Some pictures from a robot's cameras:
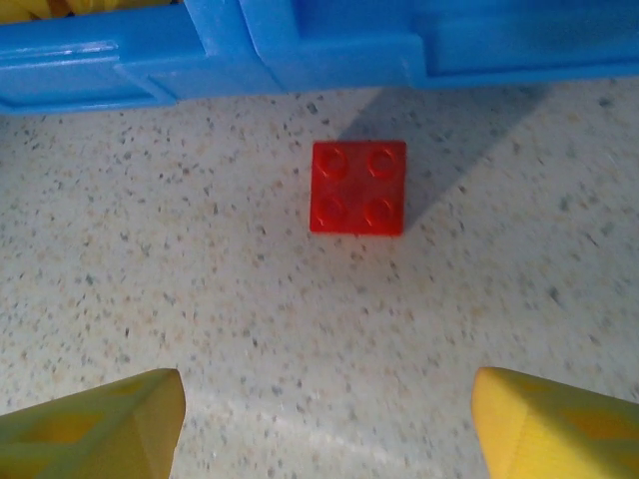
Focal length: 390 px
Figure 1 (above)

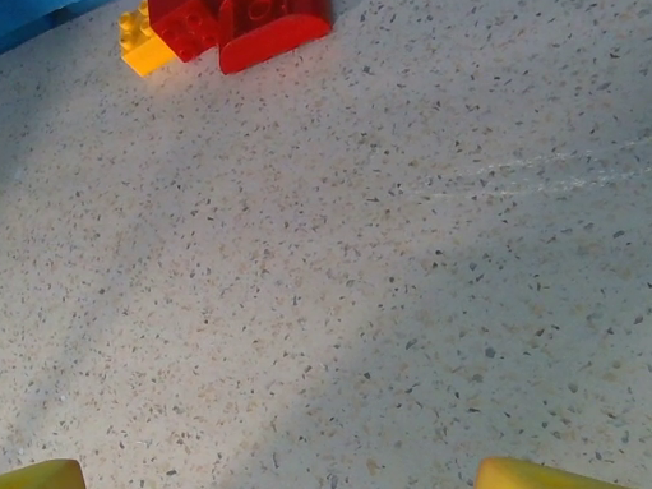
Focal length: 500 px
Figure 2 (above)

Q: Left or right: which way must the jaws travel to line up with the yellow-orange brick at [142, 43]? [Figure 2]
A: Left.
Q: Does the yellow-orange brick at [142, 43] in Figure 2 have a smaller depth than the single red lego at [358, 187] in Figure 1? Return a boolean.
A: False
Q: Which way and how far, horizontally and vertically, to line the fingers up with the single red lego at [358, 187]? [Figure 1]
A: 1.1 cm right, 3.2 cm up.
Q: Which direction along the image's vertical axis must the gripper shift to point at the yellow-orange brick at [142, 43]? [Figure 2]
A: Up.
